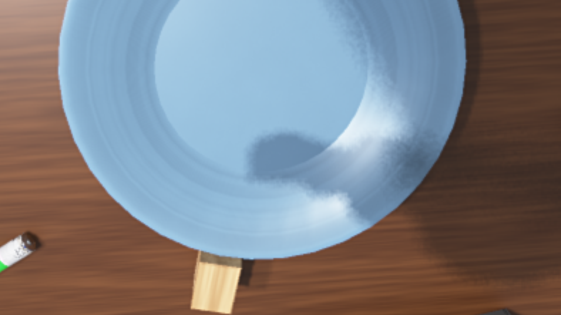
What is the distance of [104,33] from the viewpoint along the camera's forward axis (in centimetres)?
23.5

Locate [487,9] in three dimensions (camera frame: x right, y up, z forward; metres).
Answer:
(0.093, 0.067, 0.260)

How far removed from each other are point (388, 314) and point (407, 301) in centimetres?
1.3

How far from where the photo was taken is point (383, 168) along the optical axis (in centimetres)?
26.9

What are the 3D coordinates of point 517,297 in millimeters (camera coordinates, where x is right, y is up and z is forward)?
(129, -76, 322)

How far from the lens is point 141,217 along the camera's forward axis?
261 mm

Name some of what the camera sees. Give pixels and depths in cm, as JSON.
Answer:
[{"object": "plate", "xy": [262, 63], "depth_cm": 25.7}, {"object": "block", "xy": [215, 282], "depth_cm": 26.8}]

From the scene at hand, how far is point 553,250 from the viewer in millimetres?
312

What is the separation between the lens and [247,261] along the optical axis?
0.301m

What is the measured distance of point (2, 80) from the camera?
25.4cm

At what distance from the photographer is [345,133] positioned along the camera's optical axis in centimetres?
27.3

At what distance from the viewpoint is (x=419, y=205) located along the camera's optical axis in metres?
0.296
